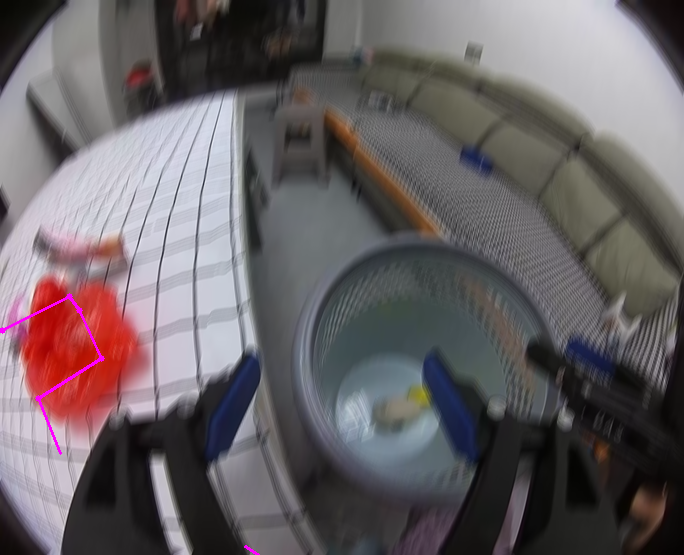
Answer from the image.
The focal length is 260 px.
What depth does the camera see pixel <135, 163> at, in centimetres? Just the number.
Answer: 35.1
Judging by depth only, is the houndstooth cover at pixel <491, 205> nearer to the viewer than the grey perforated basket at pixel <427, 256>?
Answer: Nope.
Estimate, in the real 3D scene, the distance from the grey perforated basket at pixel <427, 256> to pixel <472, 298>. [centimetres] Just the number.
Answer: 8.4
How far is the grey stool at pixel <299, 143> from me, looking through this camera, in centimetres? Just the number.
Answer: 145.1
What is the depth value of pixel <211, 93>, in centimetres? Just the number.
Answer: 245.7
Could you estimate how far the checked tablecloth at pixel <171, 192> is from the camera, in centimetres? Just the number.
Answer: 27.5
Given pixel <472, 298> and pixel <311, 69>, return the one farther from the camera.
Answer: pixel <311, 69>
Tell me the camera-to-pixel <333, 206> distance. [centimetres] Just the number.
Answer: 145.8
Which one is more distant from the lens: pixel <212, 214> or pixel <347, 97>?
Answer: pixel <347, 97>
